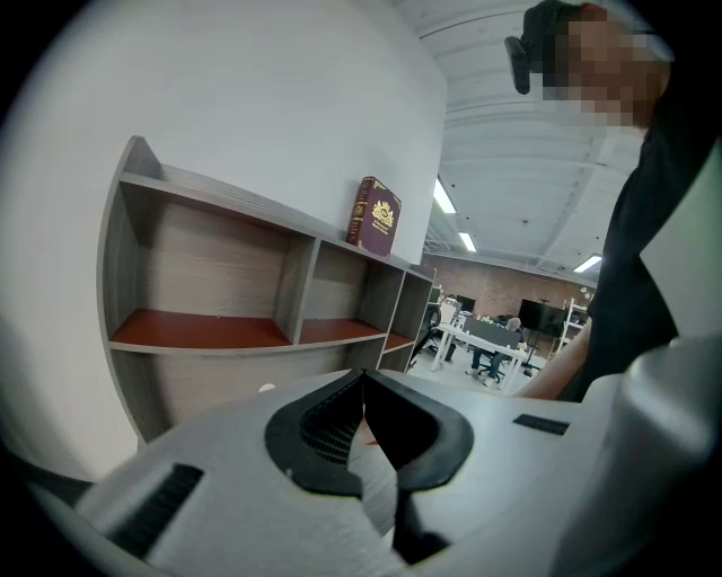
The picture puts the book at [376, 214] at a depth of 47.3cm.
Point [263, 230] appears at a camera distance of 33.2cm.
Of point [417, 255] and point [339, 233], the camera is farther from point [417, 255].
